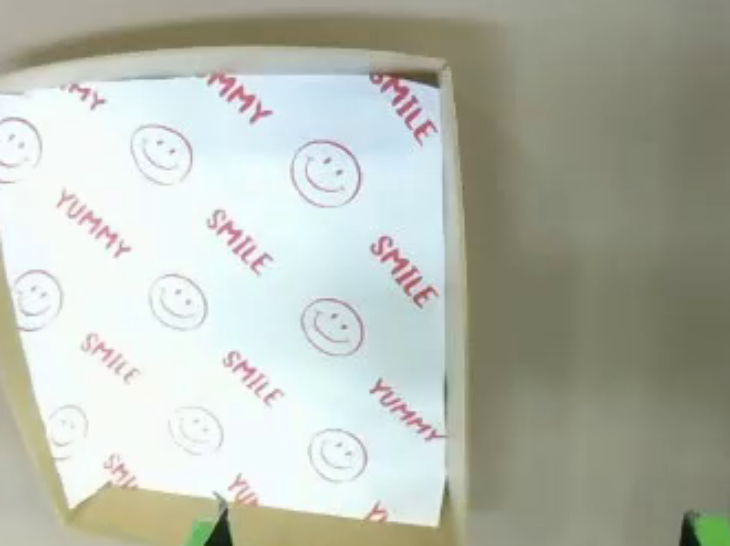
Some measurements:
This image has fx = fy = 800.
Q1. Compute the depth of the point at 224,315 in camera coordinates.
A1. 8.6 in.

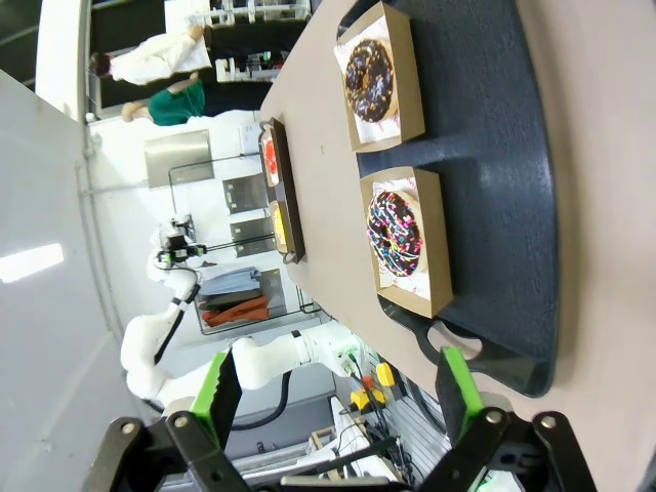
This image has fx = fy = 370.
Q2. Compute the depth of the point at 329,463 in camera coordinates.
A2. 29.3 in.

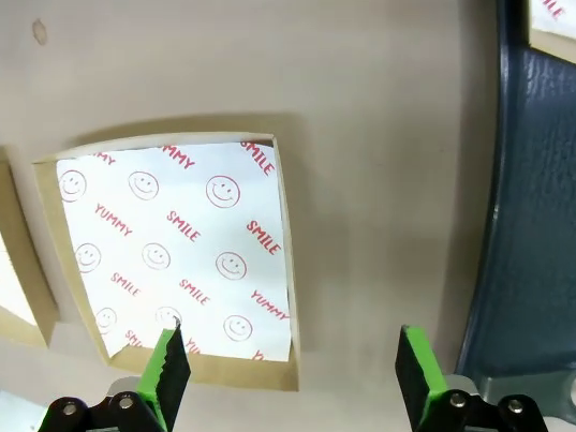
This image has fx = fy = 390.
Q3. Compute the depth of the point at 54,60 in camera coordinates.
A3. 6.8 in.

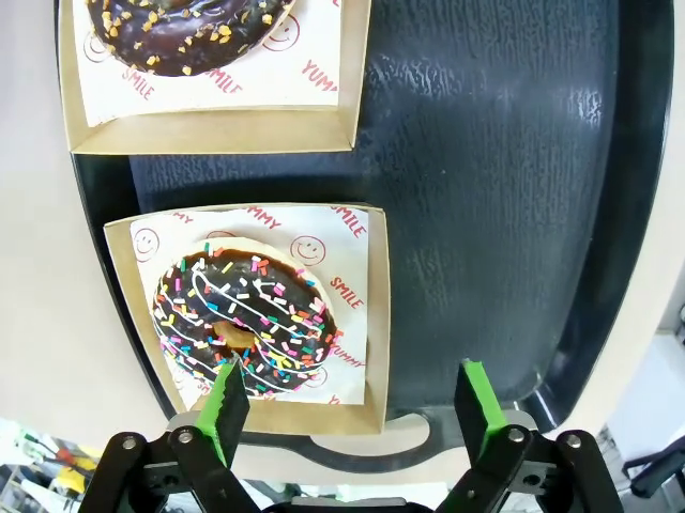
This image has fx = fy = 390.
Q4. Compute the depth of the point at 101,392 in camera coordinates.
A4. 10.8 in.

